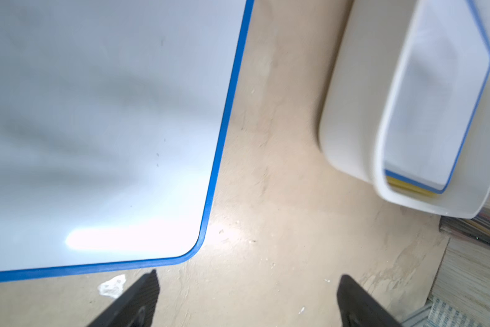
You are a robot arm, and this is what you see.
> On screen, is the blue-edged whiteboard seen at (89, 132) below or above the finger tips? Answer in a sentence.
In the photo, the blue-edged whiteboard seen at (89, 132) is above the finger tips.
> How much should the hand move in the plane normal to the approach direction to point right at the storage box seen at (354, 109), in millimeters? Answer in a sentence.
The sideways and vertical offset from the gripper's axis to the storage box seen at (354, 109) is 83 mm to the right and 52 mm up.
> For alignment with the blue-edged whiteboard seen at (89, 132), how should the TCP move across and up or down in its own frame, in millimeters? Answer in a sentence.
In the tool frame, pointing the fingers straight at the blue-edged whiteboard seen at (89, 132) calls for a shift of 92 mm to the left and 50 mm up.
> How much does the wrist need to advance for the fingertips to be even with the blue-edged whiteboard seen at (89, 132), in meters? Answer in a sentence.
Ignoring sideways offset, the blue-edged whiteboard seen at (89, 132) is ahead of the fingertips along the gripper's axis by 0.054 m.
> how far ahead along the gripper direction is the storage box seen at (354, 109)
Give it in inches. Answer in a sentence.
The storage box seen at (354, 109) lies ahead of the gripper tips, along the gripper axis, by 4.1 in.
